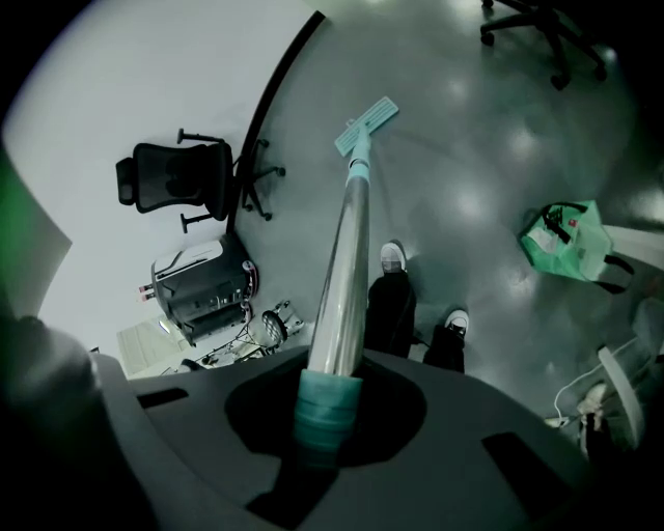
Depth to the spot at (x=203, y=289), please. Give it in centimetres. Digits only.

129.2

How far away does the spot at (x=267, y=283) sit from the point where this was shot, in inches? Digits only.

63.2

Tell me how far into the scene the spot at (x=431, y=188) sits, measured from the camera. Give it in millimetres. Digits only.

553

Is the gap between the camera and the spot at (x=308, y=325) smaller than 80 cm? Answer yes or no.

No

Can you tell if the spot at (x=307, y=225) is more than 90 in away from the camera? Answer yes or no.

No

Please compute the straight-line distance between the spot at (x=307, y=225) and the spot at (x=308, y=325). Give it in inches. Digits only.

33.7

